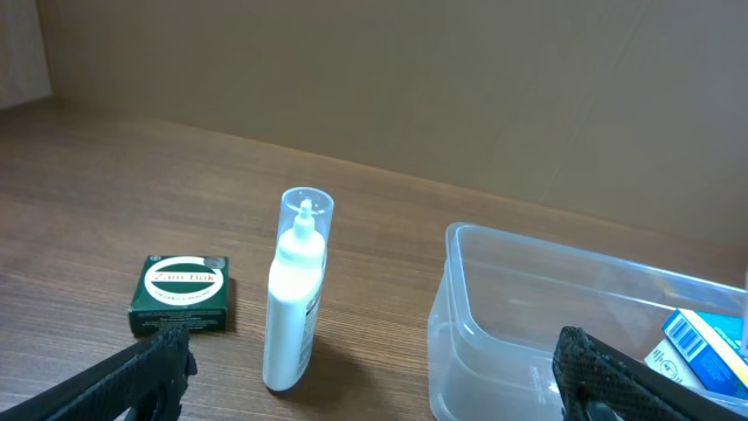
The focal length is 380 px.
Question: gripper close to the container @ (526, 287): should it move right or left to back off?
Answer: left

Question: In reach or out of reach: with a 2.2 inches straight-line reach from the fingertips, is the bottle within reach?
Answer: nope

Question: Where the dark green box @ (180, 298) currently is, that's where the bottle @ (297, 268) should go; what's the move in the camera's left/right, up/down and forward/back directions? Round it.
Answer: left by 4 inches / down by 1 inch / forward by 2 inches

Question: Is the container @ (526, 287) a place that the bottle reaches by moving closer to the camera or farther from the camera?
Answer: farther

